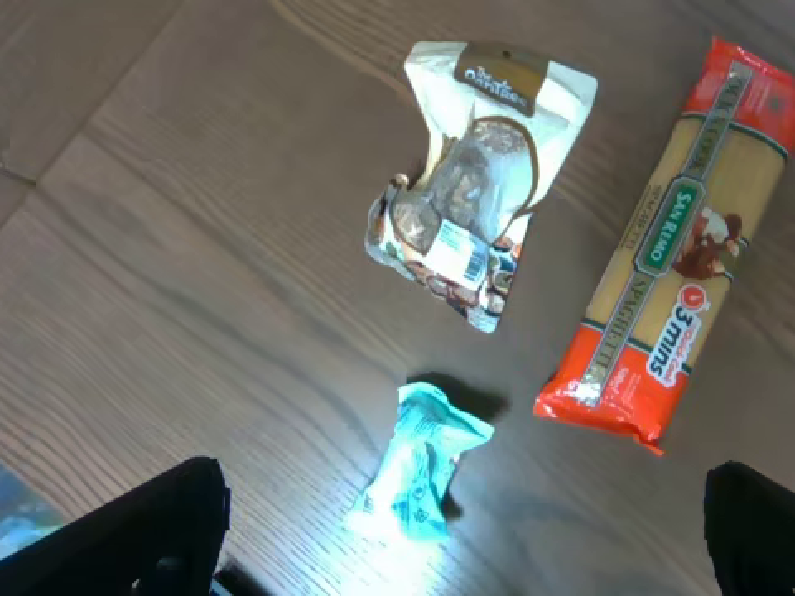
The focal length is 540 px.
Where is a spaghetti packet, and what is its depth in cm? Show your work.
Location: (613, 389)
Endpoints: (597, 427), (761, 59)
Size in pixels = sqrt((761 - 597)^2 + (427 - 59)^2) = 403 px
Real size: about 30.4 cm
Distance from the camera = focal length * real size / size in pixels = 540 * 30.4 / 403 = 40.7 cm
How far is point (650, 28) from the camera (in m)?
0.45
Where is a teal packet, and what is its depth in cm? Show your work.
Location: (396, 512)
Endpoints: (393, 539), (448, 404)
Size in pixels = sqrt((448 - 393)^2 + (539 - 404)^2) = 146 px
Real size: about 10.2 cm
Distance from the camera = focal length * real size / size in pixels = 540 * 10.2 / 146 = 37.7 cm
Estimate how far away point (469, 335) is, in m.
0.43
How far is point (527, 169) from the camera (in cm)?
43.4
